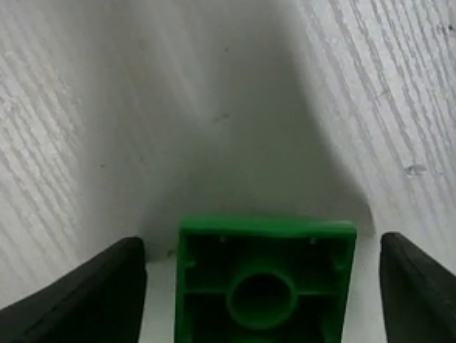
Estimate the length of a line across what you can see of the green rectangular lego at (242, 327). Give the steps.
Physical size ~ 3.7 cm
Endpoints: (175, 325), (342, 330)
Size in pixels = sqrt((342 - 175)**2 + (330 - 325)**2) = 167 px
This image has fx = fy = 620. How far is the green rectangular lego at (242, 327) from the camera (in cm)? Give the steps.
Distance = focal length * physical size / size in pixels = 620 * 3.7 / 167 = 13.7 cm
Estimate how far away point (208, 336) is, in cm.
13.9
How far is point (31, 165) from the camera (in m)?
0.14
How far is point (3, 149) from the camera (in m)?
0.14
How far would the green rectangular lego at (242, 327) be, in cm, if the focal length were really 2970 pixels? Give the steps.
Distance = focal length * physical size / size in pixels = 2970 * 3.7 / 167 = 65.8 cm
